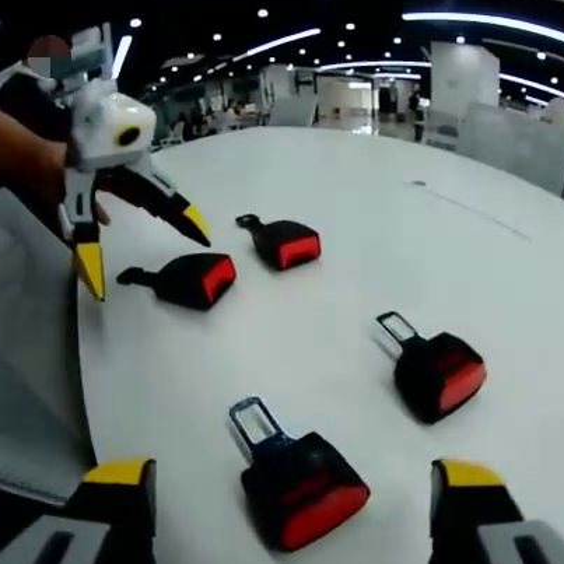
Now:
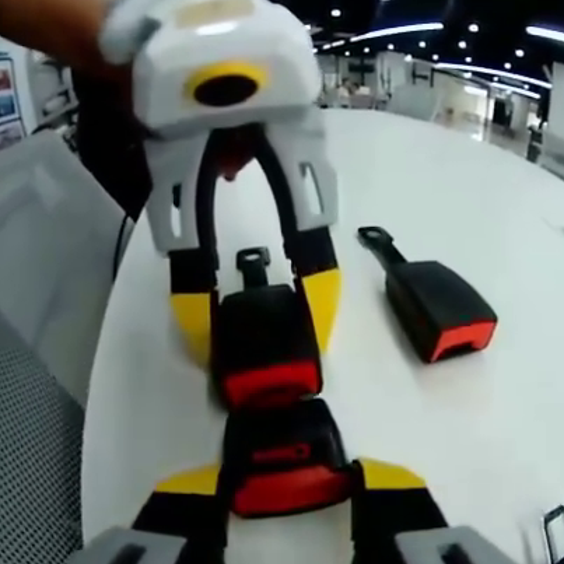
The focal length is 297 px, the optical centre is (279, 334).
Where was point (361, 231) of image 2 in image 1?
[238, 219]
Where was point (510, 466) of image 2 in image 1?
[350, 307]
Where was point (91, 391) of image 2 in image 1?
[79, 344]
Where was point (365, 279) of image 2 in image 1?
[241, 244]
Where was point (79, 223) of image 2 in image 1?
[39, 255]
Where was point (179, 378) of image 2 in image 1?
[137, 317]
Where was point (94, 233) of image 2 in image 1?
[50, 262]
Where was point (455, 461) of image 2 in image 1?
[307, 310]
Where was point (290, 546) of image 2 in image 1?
[217, 369]
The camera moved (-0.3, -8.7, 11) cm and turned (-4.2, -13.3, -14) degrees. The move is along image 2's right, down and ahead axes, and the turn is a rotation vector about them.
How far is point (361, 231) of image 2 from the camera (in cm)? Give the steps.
In image 1: (238, 219)
Lens distortion: too large to triangulate
Depth by eye ~ 25.4 cm
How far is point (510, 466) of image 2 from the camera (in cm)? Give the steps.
In image 1: (350, 307)
Lens distortion: too large to triangulate
Depth by eye ~ 10.9 cm
